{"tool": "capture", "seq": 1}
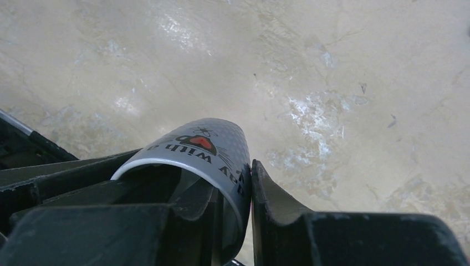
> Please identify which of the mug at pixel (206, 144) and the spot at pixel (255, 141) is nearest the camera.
mug at pixel (206, 144)
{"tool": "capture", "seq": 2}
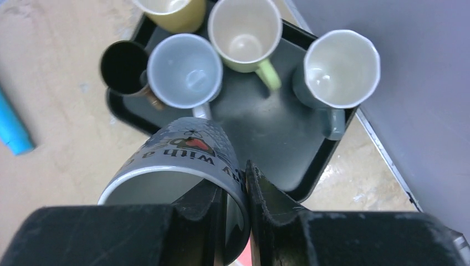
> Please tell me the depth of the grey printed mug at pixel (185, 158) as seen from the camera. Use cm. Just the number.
10
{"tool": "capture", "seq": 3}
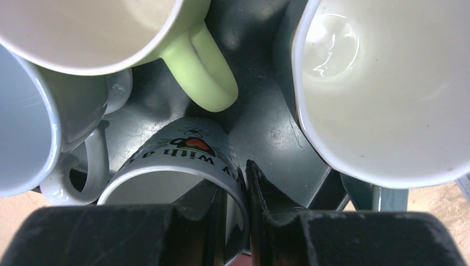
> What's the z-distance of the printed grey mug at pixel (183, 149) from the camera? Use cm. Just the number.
11
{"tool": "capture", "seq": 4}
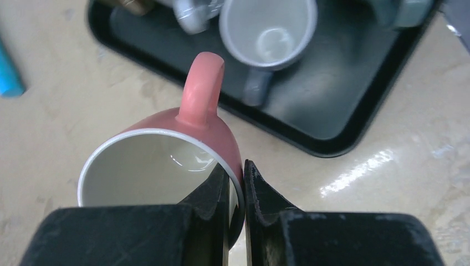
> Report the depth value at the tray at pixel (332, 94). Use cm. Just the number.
25
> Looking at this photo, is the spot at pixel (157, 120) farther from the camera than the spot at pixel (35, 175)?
No.
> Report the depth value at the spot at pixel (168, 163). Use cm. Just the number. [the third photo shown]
10
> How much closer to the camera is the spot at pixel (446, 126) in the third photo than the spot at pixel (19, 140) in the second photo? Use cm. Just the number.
27
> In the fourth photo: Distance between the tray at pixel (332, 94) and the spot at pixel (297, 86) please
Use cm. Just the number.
4
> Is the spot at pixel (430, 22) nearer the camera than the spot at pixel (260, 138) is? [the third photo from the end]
Yes.
